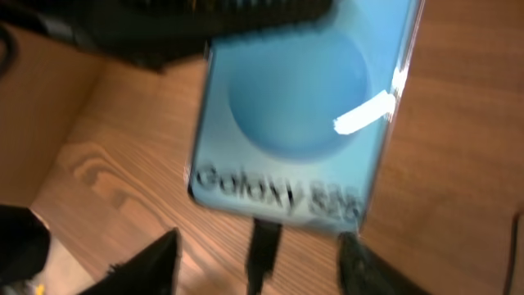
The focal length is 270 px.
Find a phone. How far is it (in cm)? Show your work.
Pixel: (304, 86)
Edge pixels: (275, 222), (317, 23)
Apparent size = √((317 - 275)² + (222 - 23)²) = 203 px
Physical size ≈ 7.8 cm
Depth = focal length × physical size / apparent size = 270 × 7.8 / 203 = 10.4 cm
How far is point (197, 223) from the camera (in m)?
0.478
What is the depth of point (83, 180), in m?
0.657
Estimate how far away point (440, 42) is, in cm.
39.4
